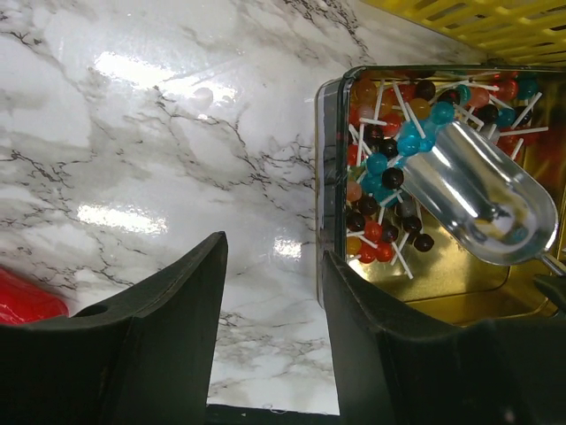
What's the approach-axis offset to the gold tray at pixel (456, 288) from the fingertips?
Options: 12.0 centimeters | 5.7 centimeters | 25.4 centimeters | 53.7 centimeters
5.7 centimeters

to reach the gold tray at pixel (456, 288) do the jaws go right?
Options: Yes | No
Yes

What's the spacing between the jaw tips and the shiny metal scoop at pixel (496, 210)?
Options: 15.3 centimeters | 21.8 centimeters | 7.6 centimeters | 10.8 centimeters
15.3 centimeters

